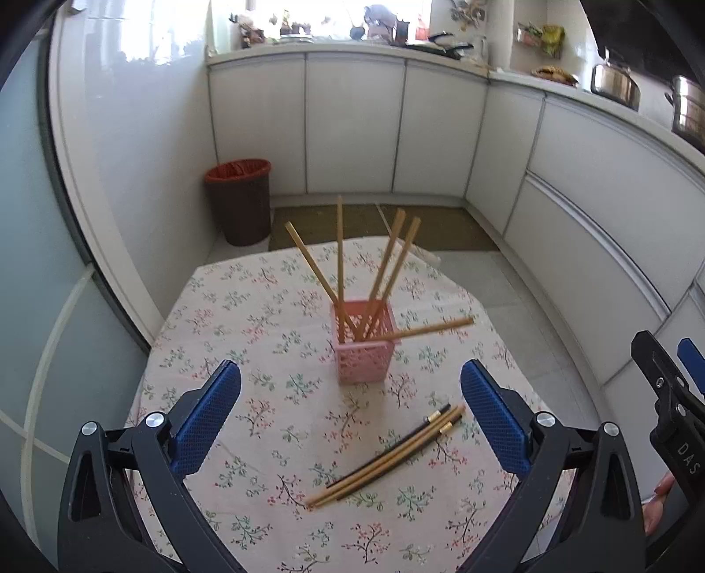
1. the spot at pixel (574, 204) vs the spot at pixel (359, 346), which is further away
the spot at pixel (574, 204)
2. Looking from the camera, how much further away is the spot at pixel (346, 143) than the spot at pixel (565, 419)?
0.517 m
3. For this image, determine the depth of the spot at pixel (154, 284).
0.584 m
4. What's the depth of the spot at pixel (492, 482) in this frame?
0.254 m
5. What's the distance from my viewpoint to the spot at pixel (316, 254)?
0.556 m
